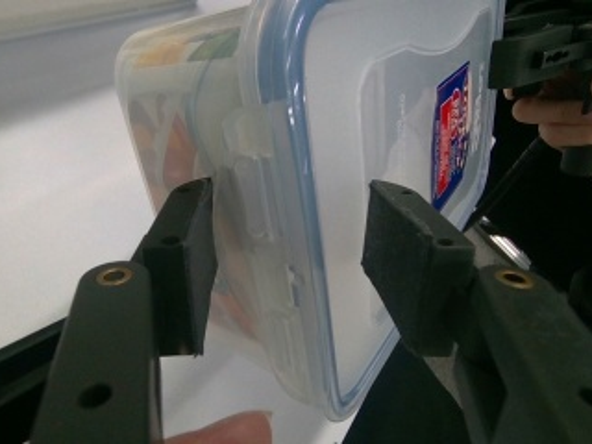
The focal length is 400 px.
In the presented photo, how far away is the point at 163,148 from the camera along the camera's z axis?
139 mm

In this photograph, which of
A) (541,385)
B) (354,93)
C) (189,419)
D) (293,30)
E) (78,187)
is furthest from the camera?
(78,187)

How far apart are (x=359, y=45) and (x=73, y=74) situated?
18.1 centimetres

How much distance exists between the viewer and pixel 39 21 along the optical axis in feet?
0.70

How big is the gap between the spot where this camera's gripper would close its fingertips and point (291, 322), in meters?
0.04

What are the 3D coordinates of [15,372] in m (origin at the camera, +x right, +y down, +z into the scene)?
(-0.048, 0.026, 0.064)

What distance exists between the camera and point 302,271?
111mm

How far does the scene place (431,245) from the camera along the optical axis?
8.0 cm

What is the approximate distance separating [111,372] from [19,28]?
0.24m

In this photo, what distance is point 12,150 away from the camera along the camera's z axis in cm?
18.0

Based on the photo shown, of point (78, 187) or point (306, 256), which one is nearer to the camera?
point (306, 256)

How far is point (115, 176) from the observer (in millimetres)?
203

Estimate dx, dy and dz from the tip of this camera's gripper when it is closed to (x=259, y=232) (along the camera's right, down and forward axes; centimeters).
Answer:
(-0.7, 0.7, 0.7)

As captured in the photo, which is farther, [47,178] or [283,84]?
[47,178]

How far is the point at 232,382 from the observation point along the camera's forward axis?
18.3 cm

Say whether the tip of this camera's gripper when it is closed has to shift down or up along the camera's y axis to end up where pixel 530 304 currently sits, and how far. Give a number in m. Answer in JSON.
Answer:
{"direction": "down", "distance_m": 0.018}

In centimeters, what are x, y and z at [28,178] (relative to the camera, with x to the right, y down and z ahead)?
(-12.6, -2.0, 17.8)

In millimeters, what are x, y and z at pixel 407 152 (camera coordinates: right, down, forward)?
(47, -29, 174)

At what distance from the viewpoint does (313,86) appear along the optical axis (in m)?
0.10

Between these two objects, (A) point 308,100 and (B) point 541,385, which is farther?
(A) point 308,100

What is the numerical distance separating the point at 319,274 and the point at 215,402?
0.10m

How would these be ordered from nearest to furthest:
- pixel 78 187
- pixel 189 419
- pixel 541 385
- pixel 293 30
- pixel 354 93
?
pixel 541 385 → pixel 293 30 → pixel 354 93 → pixel 189 419 → pixel 78 187

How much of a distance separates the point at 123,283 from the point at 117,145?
167 millimetres

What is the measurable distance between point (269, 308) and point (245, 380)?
0.07 metres

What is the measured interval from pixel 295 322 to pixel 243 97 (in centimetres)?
6.8

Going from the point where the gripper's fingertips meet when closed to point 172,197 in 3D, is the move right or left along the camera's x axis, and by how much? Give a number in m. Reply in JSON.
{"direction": "left", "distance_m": 0.028}

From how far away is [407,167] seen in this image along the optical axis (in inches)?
6.93
